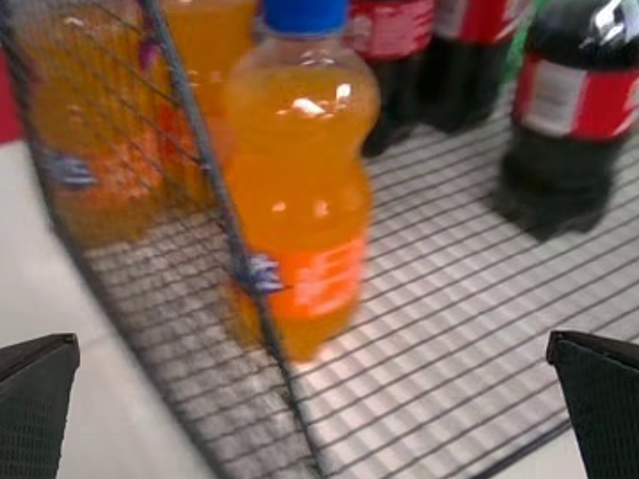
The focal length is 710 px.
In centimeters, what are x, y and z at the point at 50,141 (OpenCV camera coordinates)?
(-12.6, -4.6, 31.9)

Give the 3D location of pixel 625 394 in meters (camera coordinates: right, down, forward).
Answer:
(0.036, 0.019, 0.086)

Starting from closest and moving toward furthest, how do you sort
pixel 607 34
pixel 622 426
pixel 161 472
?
pixel 622 426 < pixel 161 472 < pixel 607 34

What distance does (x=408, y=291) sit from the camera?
34.6 cm

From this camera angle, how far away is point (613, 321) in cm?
33.4

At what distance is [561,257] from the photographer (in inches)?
14.62

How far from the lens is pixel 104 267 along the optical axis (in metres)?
0.347

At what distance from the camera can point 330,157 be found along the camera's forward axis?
25.7 centimetres

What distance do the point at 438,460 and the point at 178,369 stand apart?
0.379ft

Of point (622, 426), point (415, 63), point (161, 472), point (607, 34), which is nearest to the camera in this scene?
point (622, 426)

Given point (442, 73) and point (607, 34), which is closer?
point (607, 34)

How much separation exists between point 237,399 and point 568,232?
20.6 cm

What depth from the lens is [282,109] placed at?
0.797 ft

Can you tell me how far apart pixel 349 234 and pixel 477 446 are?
0.097 m

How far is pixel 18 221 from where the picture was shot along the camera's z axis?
0.381 meters

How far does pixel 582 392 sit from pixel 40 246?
326 millimetres

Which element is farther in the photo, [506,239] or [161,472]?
[506,239]

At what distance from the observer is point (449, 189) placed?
41.7 cm

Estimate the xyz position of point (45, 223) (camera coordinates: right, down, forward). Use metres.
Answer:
(-0.154, -0.009, 0.381)

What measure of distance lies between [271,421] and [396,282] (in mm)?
105

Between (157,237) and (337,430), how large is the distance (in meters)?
0.146

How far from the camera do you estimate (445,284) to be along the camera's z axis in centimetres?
35.2

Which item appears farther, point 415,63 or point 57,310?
point 415,63
